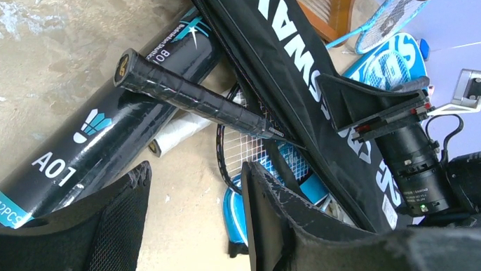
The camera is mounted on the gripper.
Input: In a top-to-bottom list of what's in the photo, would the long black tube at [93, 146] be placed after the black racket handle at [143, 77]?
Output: Yes
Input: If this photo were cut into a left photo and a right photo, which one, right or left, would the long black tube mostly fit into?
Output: Left
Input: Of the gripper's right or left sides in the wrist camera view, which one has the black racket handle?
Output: Left
